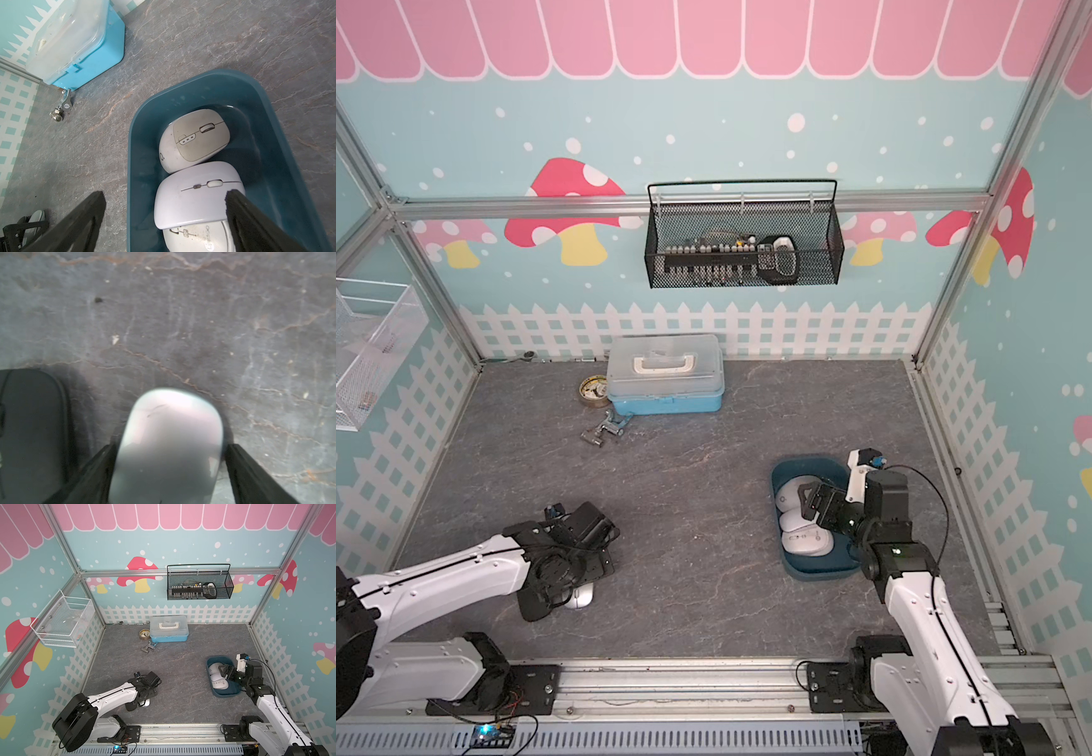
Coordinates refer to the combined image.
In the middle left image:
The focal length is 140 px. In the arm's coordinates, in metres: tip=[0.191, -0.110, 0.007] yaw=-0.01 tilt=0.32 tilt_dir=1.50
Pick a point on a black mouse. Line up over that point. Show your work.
Black mouse: pixel (17, 430)
Going straight down, the gripper lands at: (168, 453)
Offset right in the image ≈ -0.075 m
Offset up in the image ≈ 0.028 m
Image right, in the arm's axes = (cos(yaw), sin(yaw)) = (cos(-0.01), sin(-0.01)) = (1.000, -0.010)
Image up, in the arm's axes = (-sin(yaw), cos(yaw)) = (0.010, 1.000)
Move = offset right × image right + offset up × image up = -0.075 × (1.000, -0.010) + 0.028 × (0.010, 1.000) = (-0.075, 0.029) m
Target = tip + move = (0.191, -0.110) + (-0.075, 0.029) = (0.116, -0.081) m
Distance to move = √((-0.075)² + 0.029²) = 0.080 m
Lined up before the move (within 0.02 m)? 0.080 ≥ 0.02, so no
